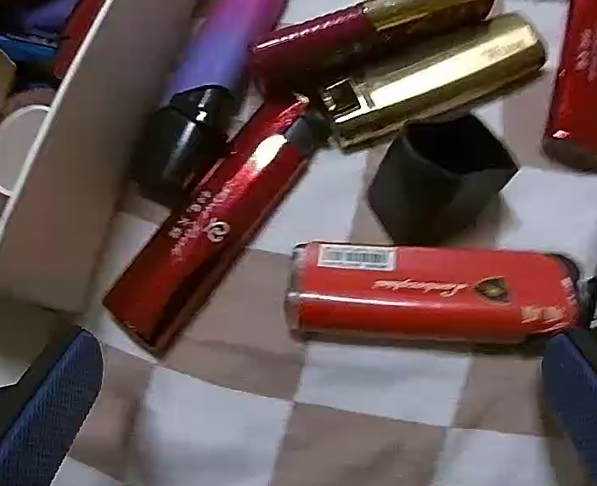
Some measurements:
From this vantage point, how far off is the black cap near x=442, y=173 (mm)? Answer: 113 millimetres
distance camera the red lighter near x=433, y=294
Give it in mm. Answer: 119 millimetres
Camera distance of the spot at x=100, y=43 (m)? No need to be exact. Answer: 0.12 metres
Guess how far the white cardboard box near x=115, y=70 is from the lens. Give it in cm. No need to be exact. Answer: 13 centimetres
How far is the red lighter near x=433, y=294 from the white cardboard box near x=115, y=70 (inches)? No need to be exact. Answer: 4 inches
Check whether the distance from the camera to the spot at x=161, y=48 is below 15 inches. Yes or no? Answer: Yes
